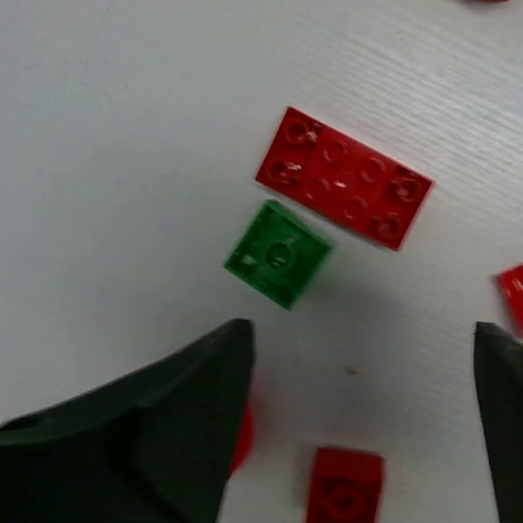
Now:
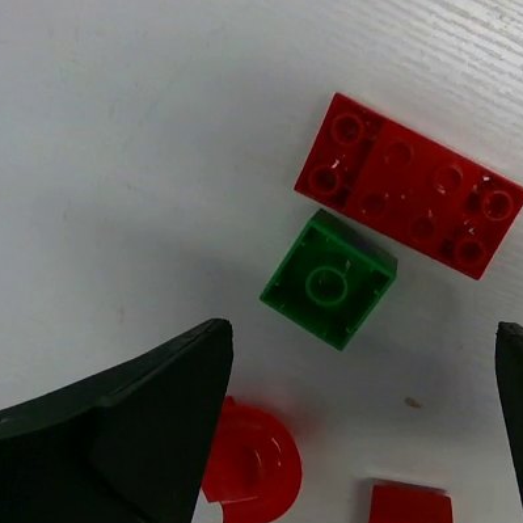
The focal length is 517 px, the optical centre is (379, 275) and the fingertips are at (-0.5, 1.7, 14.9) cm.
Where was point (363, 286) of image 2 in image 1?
[307, 256]
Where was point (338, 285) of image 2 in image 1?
[287, 255]
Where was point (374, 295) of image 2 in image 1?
[316, 263]
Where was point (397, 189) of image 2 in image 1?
[334, 178]
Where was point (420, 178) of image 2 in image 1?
[351, 170]
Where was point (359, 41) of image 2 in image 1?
[307, 74]
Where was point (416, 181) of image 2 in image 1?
[348, 172]
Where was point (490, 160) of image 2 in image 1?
[405, 160]
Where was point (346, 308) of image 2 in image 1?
[293, 274]
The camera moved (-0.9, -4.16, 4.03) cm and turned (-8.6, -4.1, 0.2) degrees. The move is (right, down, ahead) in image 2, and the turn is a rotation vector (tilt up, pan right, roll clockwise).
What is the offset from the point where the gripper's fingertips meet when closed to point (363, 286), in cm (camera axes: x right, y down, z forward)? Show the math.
Same point in image 1: (307, 256)
Lens distortion: small
Corrected for the turn = (307, 256) rotated by (8.6, 4.1, -0.2) degrees = (343, 178)
Disparity in y = 178 - 286 = -108 px
Pixels from centre = 178 - 275 = -97 px
Depth = (focal length * move down - pixels from centre * move ahead) / disparity = (517 * (-4.16) - (-97) * 4.03) / (-108) = (-2150.72 - (-390.91)) / (-108) = -1759.81 / (-108) = 16.3 cm
Right of the camera = (x - centre x) * depth / focal length = (363 - 379) * 16.3 / 517 = -0.5 cm
Down from the camera = (y - centre y) * depth / focal length = (286 - 275) * 16.3 / 517 = 0.3 cm
Offset = (right, down, depth) - fingertips = (-0.5, 0.3, 16.3) - (-0.5, 1.7, 14.9) = (0.0, -1.4, 1.4) cm
Between the fingers? no
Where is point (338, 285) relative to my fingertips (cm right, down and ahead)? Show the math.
Same point in image 1: (287, 255)
Lens distortion: small
Corrected for the turn = (287, 255) rotated by (8.6, 4.1, -0.2) degrees = (323, 177)
Disparity in y = 177 - 285 = -108 px
Pixels from centre = 177 - 275 = -98 px
Depth = (focal length * move down - pixels from centre * move ahead) / disparity = (517 * (-4.16) - (-98) * 4.03) / (-108) = (-2150.72 - (-394.94)) / (-108) = -1755.78 / (-108) = 16.3 cm
Right of the camera = (x - centre x) * depth / focal length = (338 - 379) * 16.3 / 517 = -1.3 cm
Down from the camera = (y - centre y) * depth / focal length = (285 - 275) * 16.3 / 517 = 0.3 cm
Offset = (right, down, depth) - fingertips = (-1.3, 0.3, 16.3) - (-0.5, 1.7, 14.9) = (-0.8, -1.4, 1.4) cm
Between the fingers? no
